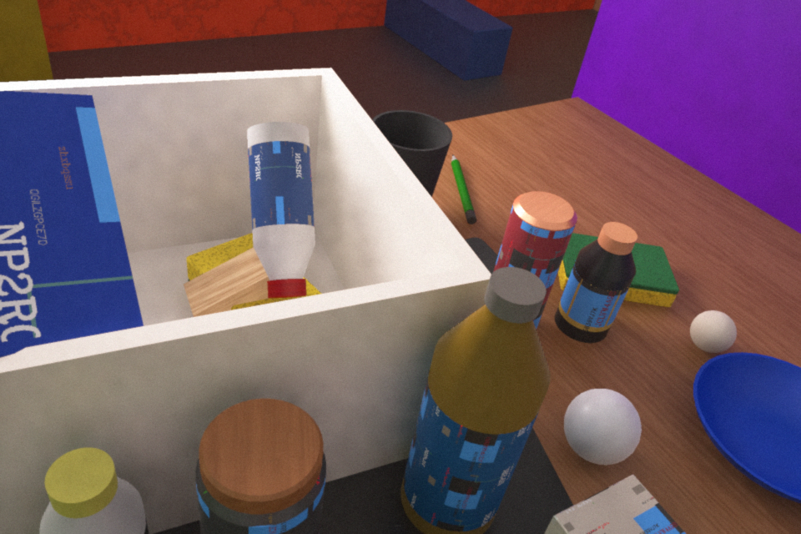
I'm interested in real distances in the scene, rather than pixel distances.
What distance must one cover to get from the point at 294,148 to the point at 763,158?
0.63m

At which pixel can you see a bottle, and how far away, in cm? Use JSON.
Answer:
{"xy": [477, 410], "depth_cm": 36.3}

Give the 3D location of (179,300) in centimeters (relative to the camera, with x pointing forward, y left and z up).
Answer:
(58.6, 19.4, -3.0)

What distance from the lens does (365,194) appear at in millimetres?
541

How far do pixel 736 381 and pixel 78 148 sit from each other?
550mm

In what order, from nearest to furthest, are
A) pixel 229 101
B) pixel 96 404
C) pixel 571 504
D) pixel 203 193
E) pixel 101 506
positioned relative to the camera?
pixel 101 506
pixel 96 404
pixel 571 504
pixel 229 101
pixel 203 193

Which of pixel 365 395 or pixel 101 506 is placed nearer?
pixel 101 506

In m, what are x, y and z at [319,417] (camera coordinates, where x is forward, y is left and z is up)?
(0.420, 0.051, -0.095)

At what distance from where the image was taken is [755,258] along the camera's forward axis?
77.3cm

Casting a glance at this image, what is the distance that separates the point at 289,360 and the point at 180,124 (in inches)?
11.31

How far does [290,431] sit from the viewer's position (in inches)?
13.43

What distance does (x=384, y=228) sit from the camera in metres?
0.51

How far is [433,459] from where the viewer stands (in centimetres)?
40.7

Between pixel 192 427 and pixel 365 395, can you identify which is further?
pixel 365 395

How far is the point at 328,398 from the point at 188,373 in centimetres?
9.4

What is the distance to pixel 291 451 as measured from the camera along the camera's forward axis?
1.089ft

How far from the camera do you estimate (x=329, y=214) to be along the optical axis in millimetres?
634

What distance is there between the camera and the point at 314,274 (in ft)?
2.09
